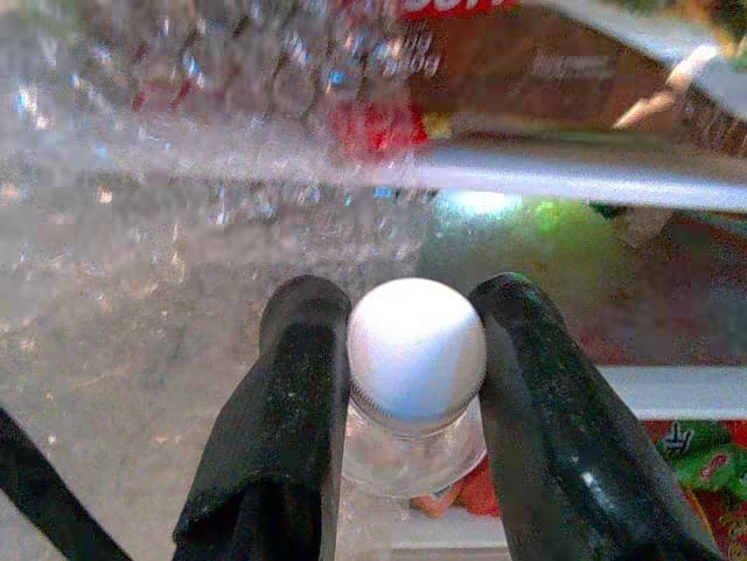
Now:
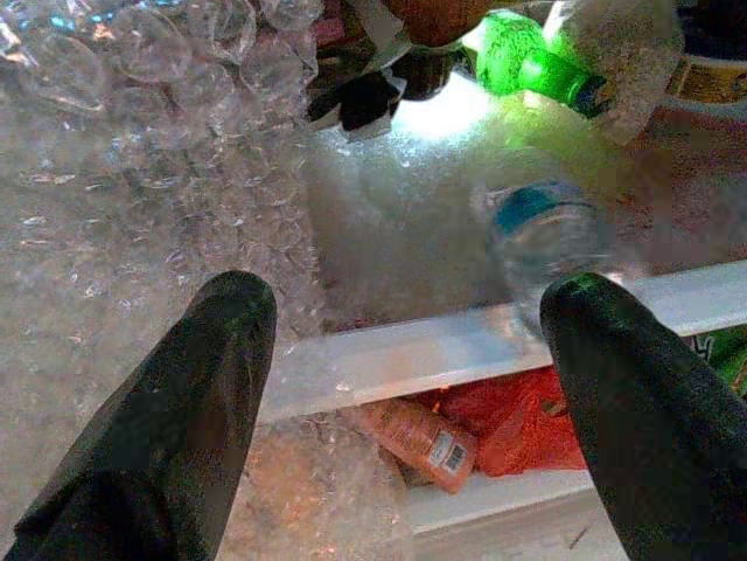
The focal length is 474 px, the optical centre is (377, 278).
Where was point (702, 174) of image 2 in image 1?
[704, 283]
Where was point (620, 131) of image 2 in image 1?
[637, 232]
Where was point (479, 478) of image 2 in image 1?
[459, 513]
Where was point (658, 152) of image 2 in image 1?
[670, 256]
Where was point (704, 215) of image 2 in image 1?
[692, 321]
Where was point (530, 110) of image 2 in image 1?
[563, 199]
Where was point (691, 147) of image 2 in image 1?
[702, 256]
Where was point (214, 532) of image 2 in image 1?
on the gripper
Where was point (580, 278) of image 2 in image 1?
on the gripper
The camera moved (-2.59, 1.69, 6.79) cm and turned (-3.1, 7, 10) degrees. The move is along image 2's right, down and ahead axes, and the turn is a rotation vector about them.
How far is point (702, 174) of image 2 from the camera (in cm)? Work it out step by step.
Same point in image 1: (704, 283)
Lens distortion: small
Without the rotation = (704, 283) rotated by (3.1, -7, -10) degrees = (620, 210)
Parallax in x = 620 − 702 = -82 px
Pixels from centre = 620 − 377 = 243 px
Depth = (focal length × move right − pixels from centre × move ahead) / parallax = (474 × (-2.59) − 243 × 6.79) / (-82) = (-1227.66 − 1649.97) / (-82) = -2877.63 / (-82) = 35.1 cm
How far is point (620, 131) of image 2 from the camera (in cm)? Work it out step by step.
Same point in image 1: (637, 232)
Lens distortion: small
Without the rotation = (637, 232) rotated by (3.1, -7, -10) degrees = (555, 172)
Parallax in x = 555 − 620 = -65 px
Pixels from centre = 555 − 377 = 178 px
Depth = (focal length × move right − pixels from centre × move ahead) / parallax = (474 × (-2.59) − 178 × 6.79) / (-65) = (-1227.66 − 1208.62) / (-65) = -2436.28 / (-65) = 37.5 cm
